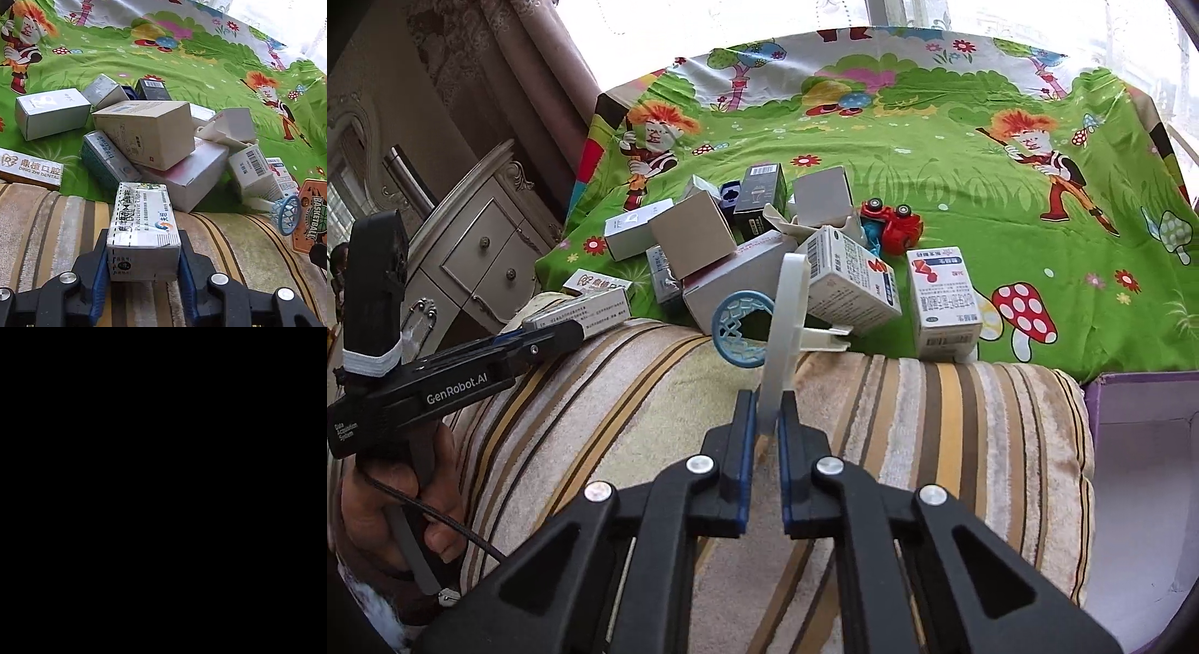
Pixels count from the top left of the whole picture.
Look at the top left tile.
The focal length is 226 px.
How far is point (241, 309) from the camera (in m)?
0.060
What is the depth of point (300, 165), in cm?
36.6
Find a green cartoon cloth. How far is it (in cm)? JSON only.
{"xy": [183, 62], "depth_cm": 48.0}
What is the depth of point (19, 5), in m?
0.285
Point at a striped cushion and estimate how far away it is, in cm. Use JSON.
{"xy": [7, 223], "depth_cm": 12.6}
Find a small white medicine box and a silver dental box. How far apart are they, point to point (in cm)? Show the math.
Small white medicine box: at (143, 227), depth ≈ 11.0 cm
Silver dental box: at (23, 166), depth ≈ 19.4 cm
Difference in the image plane ≈ 11.8 cm
Depth difference = 19.4 - 11.0 = 8.4 cm
Straight-line distance = √(difference in the image plane² + depth difference²) = √(11.8² + 8.4²) = 14.5 cm
